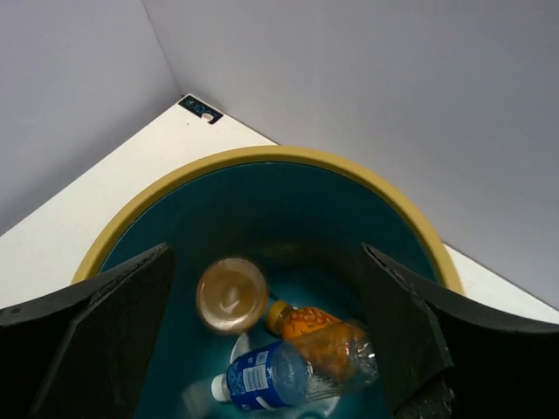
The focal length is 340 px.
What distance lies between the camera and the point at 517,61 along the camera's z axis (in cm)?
28.2

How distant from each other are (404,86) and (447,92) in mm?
47

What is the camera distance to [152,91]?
0.712 meters

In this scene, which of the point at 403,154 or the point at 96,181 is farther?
the point at 96,181

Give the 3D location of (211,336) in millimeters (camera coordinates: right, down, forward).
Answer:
(-82, 147, 411)

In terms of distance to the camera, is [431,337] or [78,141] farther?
[78,141]

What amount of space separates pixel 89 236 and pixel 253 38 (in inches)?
16.24

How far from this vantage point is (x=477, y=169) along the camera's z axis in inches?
15.00

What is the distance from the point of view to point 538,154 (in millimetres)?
322

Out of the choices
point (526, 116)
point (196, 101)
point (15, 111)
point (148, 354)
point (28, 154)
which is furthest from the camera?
point (196, 101)

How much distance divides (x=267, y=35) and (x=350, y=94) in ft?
0.469

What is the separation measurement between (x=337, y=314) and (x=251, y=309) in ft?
0.382

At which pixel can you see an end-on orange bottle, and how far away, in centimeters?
[231,296], 34.5 centimeters

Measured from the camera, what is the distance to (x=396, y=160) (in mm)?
457

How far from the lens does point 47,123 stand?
588 millimetres

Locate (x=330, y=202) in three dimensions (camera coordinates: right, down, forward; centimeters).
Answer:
(4.2, -1.0, 28.6)

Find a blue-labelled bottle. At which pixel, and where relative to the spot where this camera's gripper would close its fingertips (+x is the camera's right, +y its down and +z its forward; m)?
[262, 375], offset (-0.012, 0.156, 0.215)

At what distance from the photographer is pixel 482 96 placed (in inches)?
12.63

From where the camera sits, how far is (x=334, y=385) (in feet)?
1.132
